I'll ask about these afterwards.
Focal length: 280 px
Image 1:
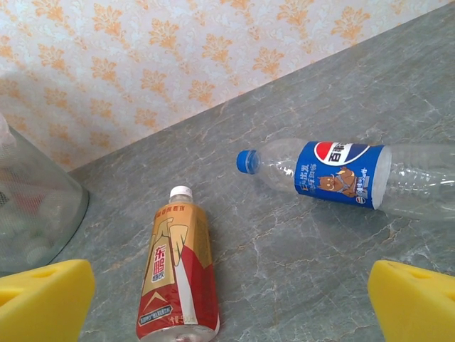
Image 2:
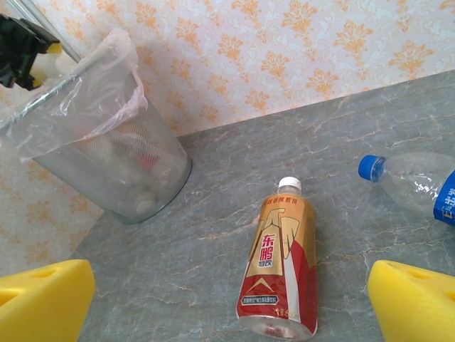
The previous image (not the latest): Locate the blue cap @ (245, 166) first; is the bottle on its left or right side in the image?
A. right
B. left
A
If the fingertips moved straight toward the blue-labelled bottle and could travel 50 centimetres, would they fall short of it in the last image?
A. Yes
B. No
B
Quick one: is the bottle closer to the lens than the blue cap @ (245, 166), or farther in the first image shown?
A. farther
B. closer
B
